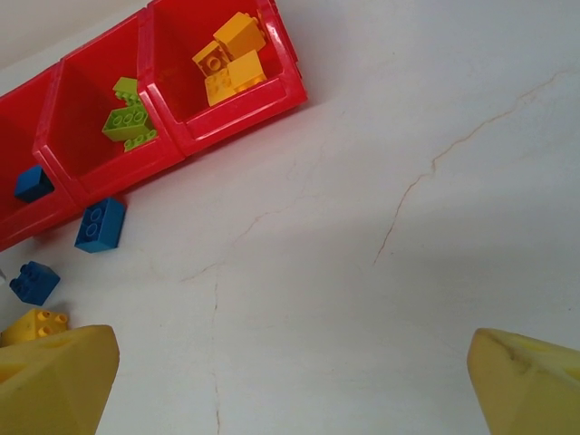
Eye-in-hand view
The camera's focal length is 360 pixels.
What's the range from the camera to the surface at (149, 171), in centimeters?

33

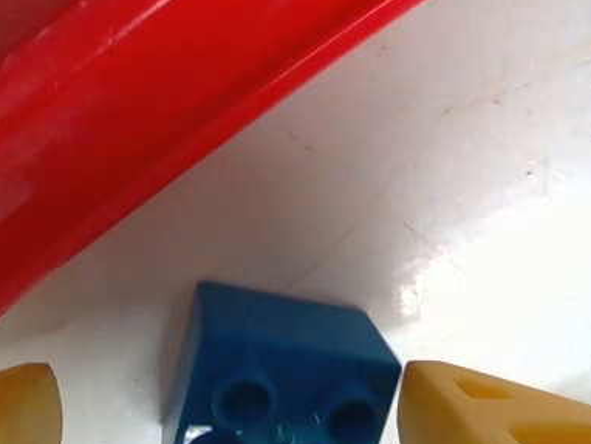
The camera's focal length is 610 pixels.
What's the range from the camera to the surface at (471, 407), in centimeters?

8

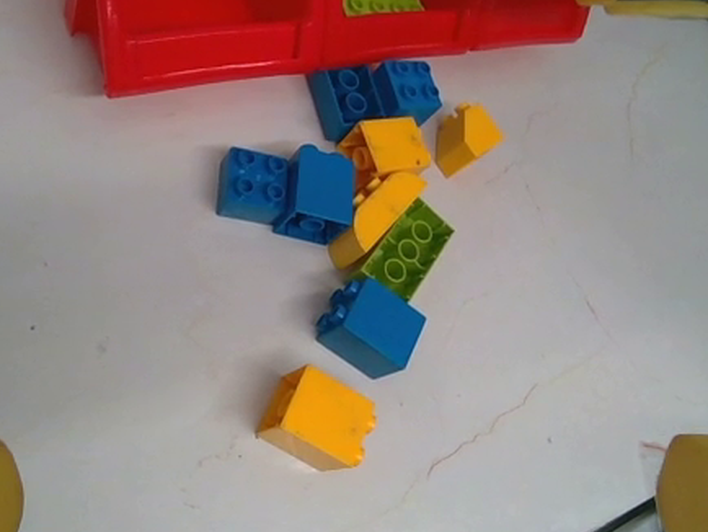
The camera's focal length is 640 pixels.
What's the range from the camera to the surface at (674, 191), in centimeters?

52

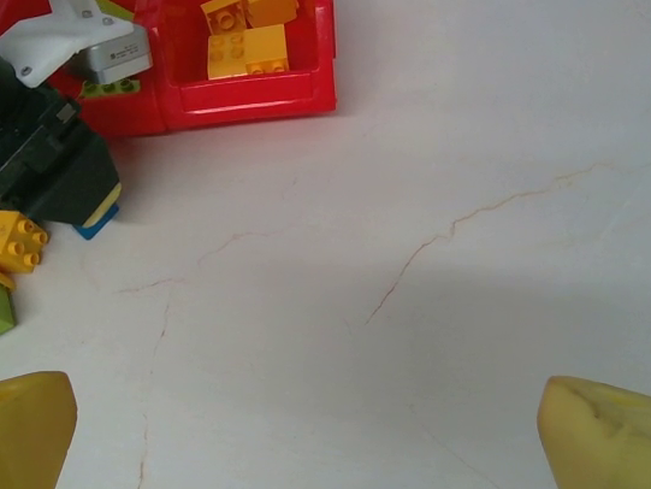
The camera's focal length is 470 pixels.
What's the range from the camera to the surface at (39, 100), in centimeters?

24

